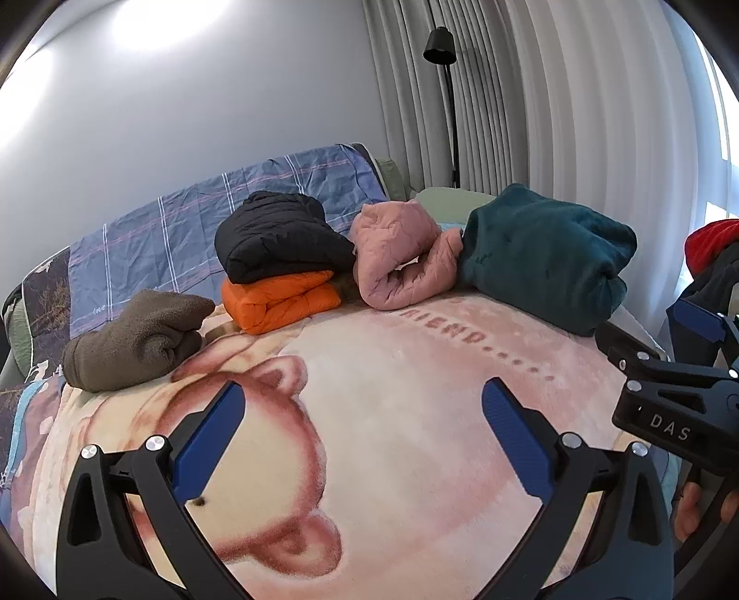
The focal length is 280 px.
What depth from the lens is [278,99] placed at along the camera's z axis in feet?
3.724

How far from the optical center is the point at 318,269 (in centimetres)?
52.5

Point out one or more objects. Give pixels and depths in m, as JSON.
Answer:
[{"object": "black puffer jacket", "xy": [281, 239], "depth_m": 0.467}, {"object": "brown fleece", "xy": [133, 335], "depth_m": 0.371}, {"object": "pink bear blanket", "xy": [393, 416], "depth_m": 0.266}, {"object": "pink quilted jacket", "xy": [401, 258], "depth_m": 0.499}, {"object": "teal fleece", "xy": [545, 258], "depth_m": 0.327}, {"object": "blue checked sheet", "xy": [193, 222], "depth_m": 0.968}]

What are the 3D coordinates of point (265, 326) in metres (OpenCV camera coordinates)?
(-0.179, 0.049, 0.475)

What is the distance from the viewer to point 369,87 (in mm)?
1331

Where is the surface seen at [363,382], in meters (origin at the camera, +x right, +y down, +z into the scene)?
(-0.005, 0.098, 0.317)

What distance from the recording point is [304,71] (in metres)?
1.136

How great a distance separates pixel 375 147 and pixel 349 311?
4.332 feet

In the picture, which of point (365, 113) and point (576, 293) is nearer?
point (576, 293)

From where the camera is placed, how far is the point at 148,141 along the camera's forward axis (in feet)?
2.898

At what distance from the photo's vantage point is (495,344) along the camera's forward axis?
33.2cm

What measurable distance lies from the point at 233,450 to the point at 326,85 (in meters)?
1.647

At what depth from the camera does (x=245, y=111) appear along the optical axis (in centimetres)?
108.1

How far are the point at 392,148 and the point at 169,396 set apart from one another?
5.261 feet

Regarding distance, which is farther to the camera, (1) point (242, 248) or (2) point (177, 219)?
(2) point (177, 219)

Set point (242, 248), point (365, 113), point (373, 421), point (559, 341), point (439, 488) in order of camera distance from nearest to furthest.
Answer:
point (439, 488) → point (373, 421) → point (559, 341) → point (242, 248) → point (365, 113)

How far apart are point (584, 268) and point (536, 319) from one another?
109 mm

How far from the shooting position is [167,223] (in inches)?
36.65
